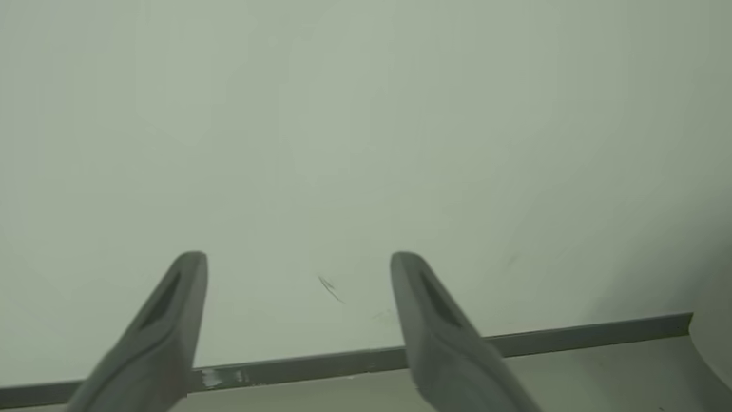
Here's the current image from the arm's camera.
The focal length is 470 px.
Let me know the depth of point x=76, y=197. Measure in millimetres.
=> Close to 524 mm.
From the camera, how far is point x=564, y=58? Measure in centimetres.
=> 53.9 cm or so.
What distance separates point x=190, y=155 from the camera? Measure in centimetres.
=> Somewhere near 52.3 cm.
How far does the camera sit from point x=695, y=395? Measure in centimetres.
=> 68.0 cm or so.
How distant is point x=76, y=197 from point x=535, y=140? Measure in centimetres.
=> Looks like 56.0 cm.
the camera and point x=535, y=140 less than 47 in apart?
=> Yep.
